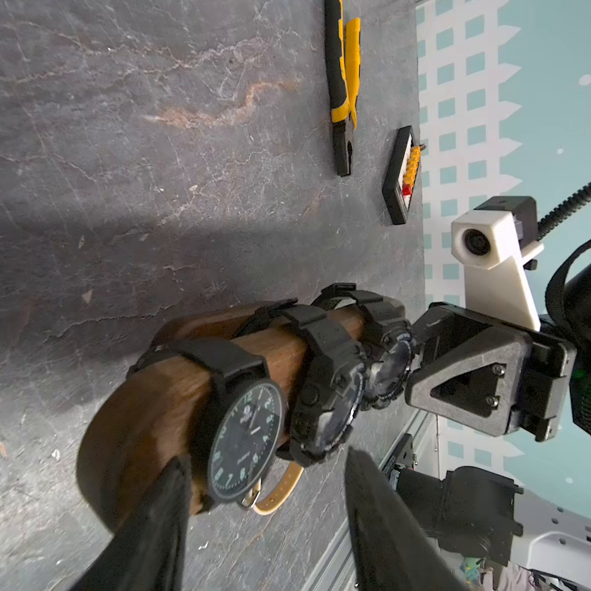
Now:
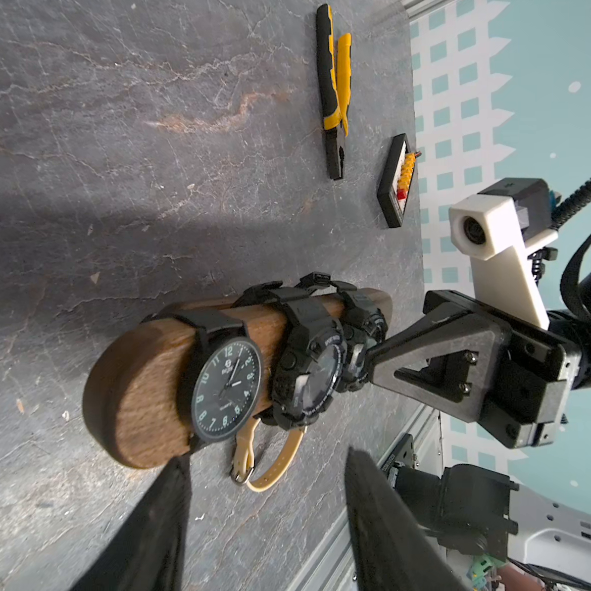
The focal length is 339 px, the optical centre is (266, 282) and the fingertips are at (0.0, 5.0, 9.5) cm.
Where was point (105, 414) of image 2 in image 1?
[105, 492]
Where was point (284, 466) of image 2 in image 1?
[291, 486]
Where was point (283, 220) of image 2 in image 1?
[289, 222]
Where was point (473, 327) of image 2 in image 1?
[500, 339]
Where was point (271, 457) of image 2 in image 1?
[277, 473]
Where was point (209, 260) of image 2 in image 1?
[213, 269]
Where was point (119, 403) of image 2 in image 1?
[122, 476]
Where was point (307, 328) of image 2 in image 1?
[330, 357]
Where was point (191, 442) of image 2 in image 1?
[204, 500]
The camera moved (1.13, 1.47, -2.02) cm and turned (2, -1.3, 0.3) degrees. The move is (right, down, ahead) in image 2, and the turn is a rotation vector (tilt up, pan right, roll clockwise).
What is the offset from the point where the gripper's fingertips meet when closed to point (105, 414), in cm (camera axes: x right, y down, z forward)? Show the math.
Match in image 1: (105, 492)
Lens distortion: small
Without the rotation = (105, 492) rotated by (-2, 1.3, -0.3) degrees = (112, 507)
Shift in y = 507 - 414 = 93 px
Pixels from centre = 507 - 282 = 225 px
Depth = (focal length * move down - pixels from centre * move ahead) / shift = (339 * 1.47 - 225 * (-2.02)) / 93 = (498.33 - (-454.5)) / 93 = 952.83 / 93 = 10.2 cm
Right of the camera ≈ -4.8 cm
Down from the camera ≈ 3.7 cm
From the fingertips = (right, down, depth) - fingertips = (-4.8, 3.7, 10.2) - (0.0, 5.0, 9.5) = (-4.8, -1.3, 0.7) cm
Between the fingers? maybe
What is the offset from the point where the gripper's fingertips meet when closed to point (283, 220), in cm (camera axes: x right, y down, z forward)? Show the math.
Match in image 1: (289, 222)
Lens distortion: small, but non-square pixels can throw off triangulation
Depth by eye ≈ 32.0 cm
Right of the camera ≈ 1.6 cm
Down from the camera ≈ -5.5 cm
From the fingertips = (right, down, depth) - fingertips = (1.6, -5.5, 32.0) - (0.0, 5.0, 9.5) = (1.6, -10.5, 22.5) cm
Between the fingers? no
